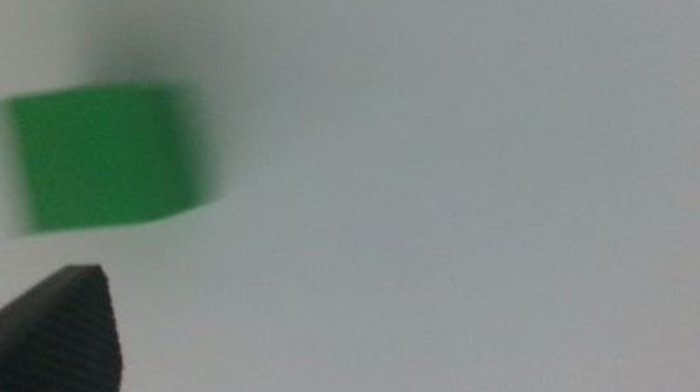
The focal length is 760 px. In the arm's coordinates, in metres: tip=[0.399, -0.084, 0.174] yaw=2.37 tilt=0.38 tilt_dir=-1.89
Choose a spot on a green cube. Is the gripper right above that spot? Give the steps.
Green cube: at (103, 139)
Where the gripper would land: (477, 178)
Offset right in the image ≈ -0.119 m
Offset up in the image ≈ 0.022 m
Image right, in the arm's axes = (cos(yaw), sin(yaw)) = (cos(2.37), sin(2.37)) = (-0.717, 0.697)
Image up, in the arm's axes = (-sin(yaw), cos(yaw)) = (-0.697, -0.717)
Move = offset right · image right + offset up · image up = -0.119 · (-0.717, 0.697) + 0.022 · (-0.697, -0.717) = (0.070, -0.099) m
New position = tip + move = (0.399, -0.084) + (0.070, -0.099) = (0.469, -0.183) m
Length of the move = √(0.070² + (-0.099)²) = 0.121 m
Lined up (within 0.02 m)? 0.121 ≥ 0.02, so no
